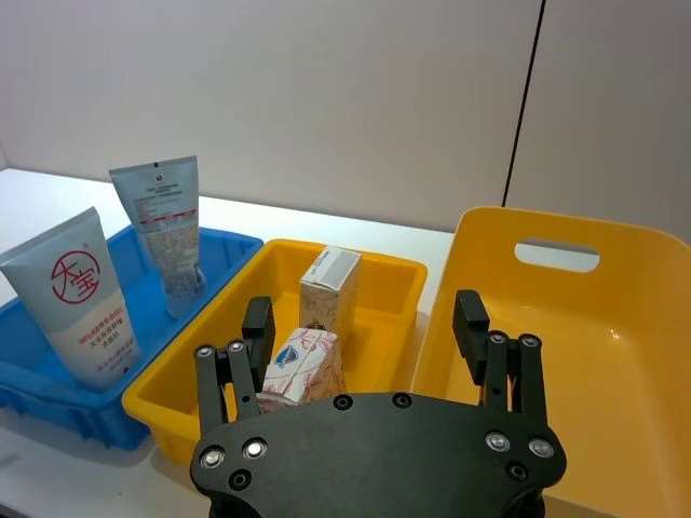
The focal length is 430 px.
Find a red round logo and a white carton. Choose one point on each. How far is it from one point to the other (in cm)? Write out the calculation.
Red round logo: at (76, 270), depth ≈ 29.0 cm
White carton: at (329, 281), depth ≈ 33.0 cm
Gap in the image plane ≈ 17.4 cm
Depth gap = 33.0 - 29.0 = 4.0 cm
Distance = sqrt(gap in the image plane^2 + depth gap^2) = sqrt(17.4^2 + 4.0^2) = 17.9 cm
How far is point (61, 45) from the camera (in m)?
0.623
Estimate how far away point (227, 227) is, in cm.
63.8
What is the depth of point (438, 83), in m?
0.486
